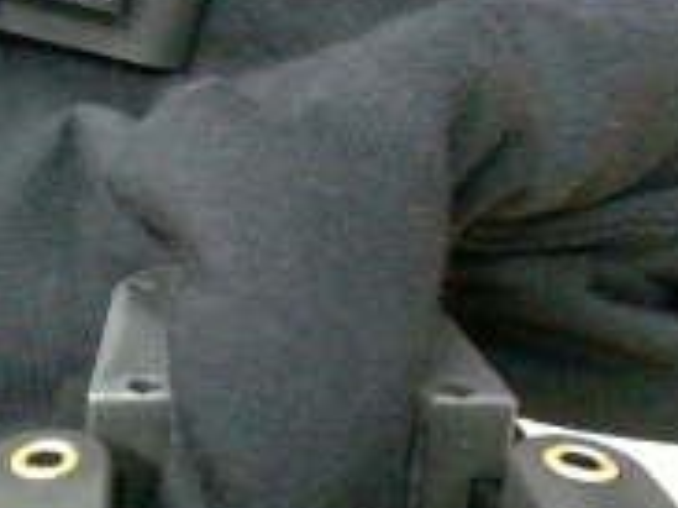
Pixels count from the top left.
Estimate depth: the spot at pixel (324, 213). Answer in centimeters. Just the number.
7.5
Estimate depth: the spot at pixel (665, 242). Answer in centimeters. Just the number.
12.0
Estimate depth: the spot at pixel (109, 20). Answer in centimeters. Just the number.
14.6
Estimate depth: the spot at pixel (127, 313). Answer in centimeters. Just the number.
8.8
